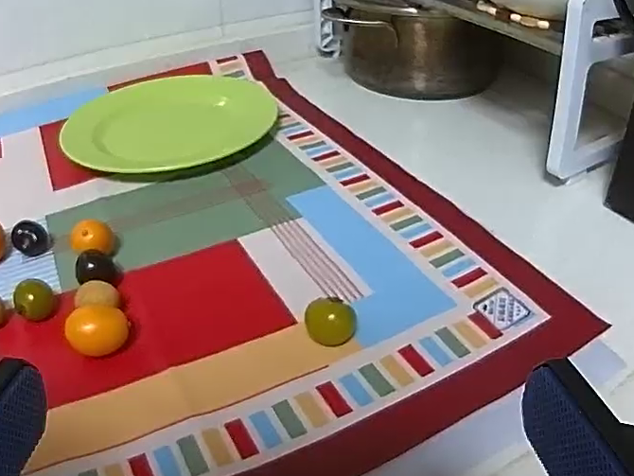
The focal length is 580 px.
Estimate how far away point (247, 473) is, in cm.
25.8
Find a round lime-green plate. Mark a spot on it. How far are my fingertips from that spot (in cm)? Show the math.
Where the fingertips would meet: pixel (289, 348), depth ≈ 12.9 cm
Round lime-green plate: pixel (167, 124), depth ≈ 59.2 cm
Ahead = object depth - fingertip depth = 59.2 - 12.9 = 46.3 cm
Right of the fingertips ≈ -12.1 cm
Down from the fingertips ≈ -10.2 cm
Straight-line distance = sqrt(ahead^2 + right^2 + down^2) = sqrt(46.3^2 + (-12.1)^2 + (-10.2)^2) = 48.9 cm
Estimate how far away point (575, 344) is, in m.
0.311
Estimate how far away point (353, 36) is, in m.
0.640
